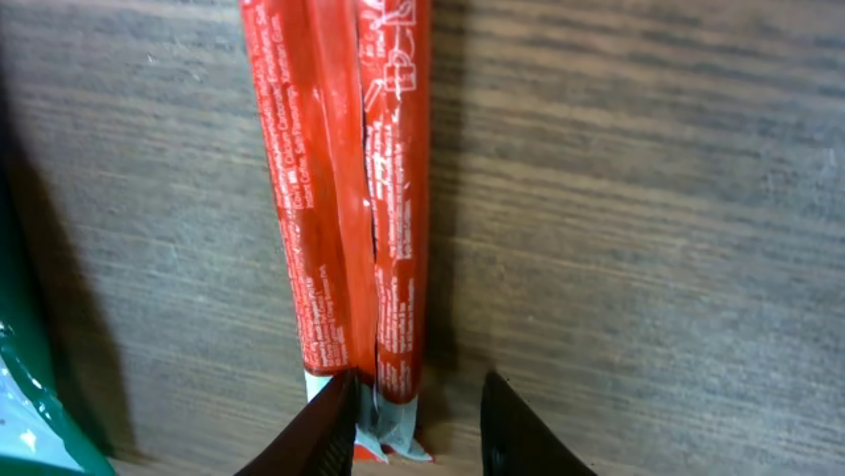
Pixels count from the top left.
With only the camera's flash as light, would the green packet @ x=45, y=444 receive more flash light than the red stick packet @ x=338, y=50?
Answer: no
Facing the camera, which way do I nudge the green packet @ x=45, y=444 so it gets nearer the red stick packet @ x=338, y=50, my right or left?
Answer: left
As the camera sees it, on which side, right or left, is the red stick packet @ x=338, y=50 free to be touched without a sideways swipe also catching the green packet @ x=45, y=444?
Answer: right
